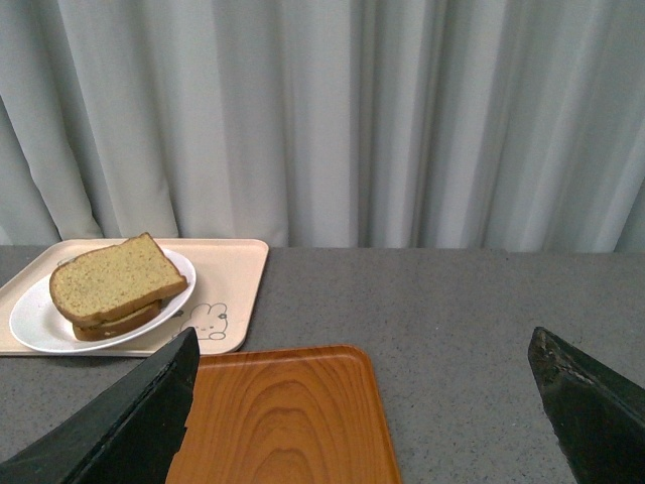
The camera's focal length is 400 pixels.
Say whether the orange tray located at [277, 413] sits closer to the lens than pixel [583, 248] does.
Yes.
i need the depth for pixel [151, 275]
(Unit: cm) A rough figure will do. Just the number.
51
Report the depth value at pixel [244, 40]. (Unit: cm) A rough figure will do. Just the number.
54
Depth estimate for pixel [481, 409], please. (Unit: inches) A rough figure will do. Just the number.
16
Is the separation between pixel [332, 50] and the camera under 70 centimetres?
Yes.
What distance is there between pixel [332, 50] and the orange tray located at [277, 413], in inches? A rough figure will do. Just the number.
18
